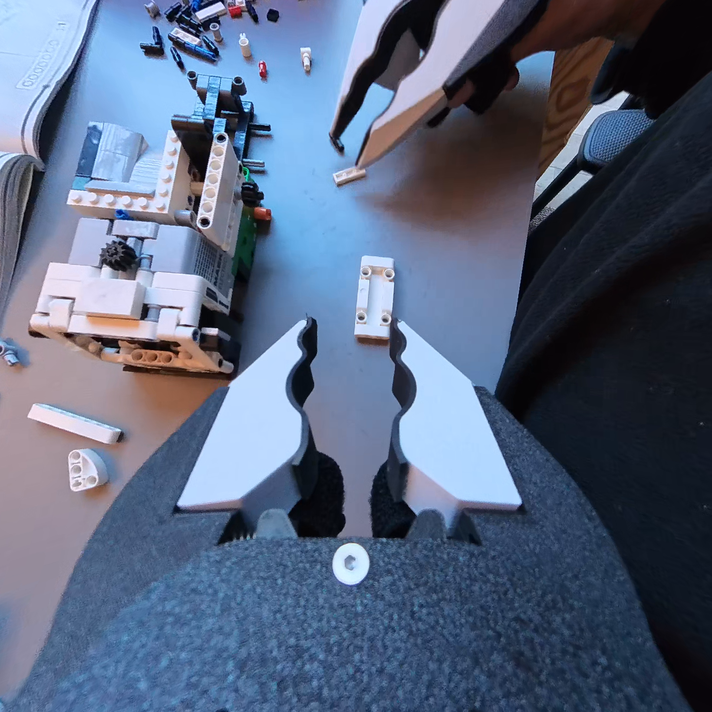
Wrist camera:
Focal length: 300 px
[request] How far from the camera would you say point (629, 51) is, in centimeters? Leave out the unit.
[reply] 21.6
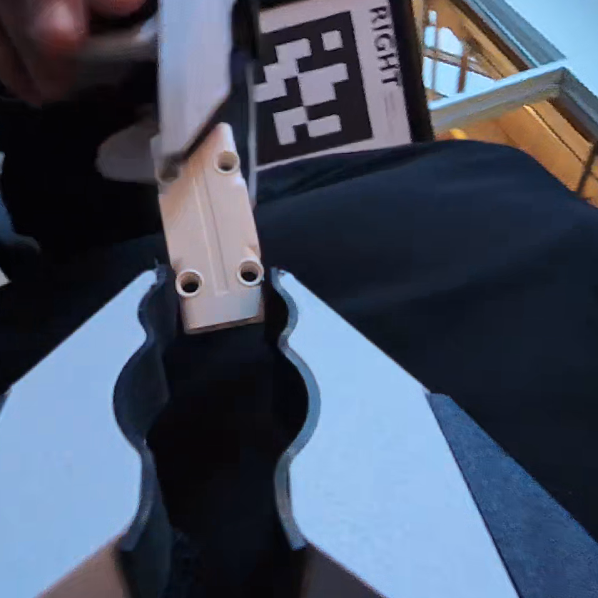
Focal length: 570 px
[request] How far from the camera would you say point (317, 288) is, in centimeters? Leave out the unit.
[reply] 30.9
